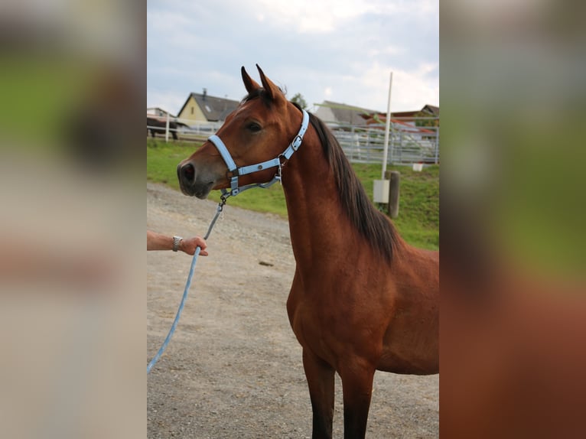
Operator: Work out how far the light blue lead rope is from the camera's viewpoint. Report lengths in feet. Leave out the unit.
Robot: 9.7
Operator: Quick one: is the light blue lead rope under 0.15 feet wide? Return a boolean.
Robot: True
